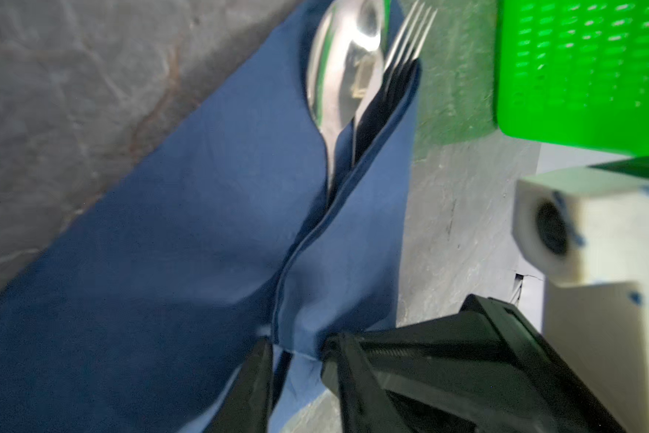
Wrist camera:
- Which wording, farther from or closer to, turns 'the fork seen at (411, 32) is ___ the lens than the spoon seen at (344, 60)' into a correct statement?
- Farther from
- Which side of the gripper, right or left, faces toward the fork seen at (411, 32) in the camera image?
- Right
